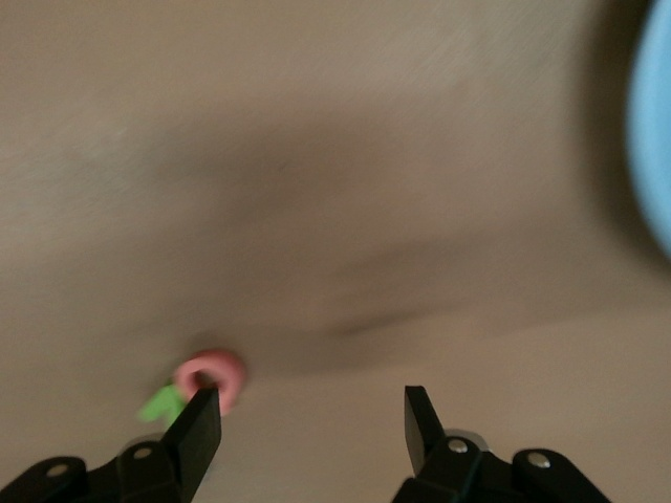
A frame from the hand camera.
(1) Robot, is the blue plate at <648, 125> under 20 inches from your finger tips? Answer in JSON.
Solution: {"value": true}
